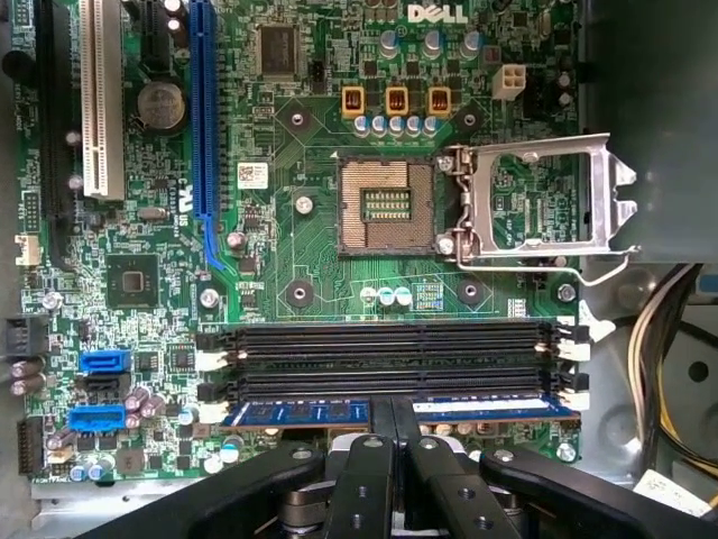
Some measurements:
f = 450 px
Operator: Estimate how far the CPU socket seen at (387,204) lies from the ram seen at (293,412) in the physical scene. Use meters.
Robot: ~0.096 meters.
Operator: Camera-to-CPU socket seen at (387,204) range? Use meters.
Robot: ~0.194 meters.
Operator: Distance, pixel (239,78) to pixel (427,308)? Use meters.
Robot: ~0.130 meters.
